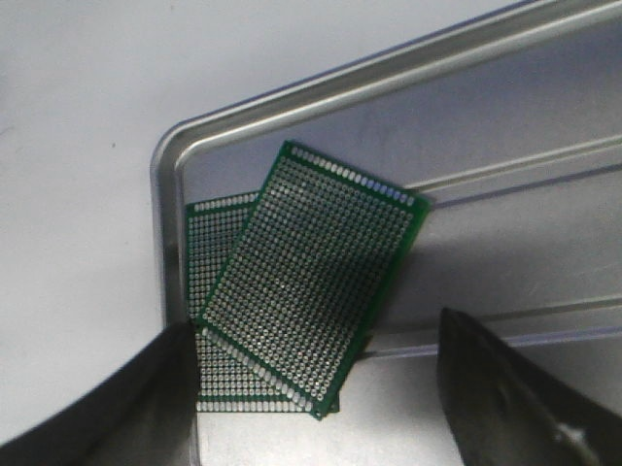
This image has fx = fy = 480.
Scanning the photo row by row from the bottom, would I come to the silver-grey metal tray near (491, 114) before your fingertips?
No.

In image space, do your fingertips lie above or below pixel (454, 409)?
Above.

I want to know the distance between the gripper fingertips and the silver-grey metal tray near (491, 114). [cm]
9.8 centimetres.

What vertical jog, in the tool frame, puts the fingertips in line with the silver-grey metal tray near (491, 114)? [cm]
4.8 centimetres up.

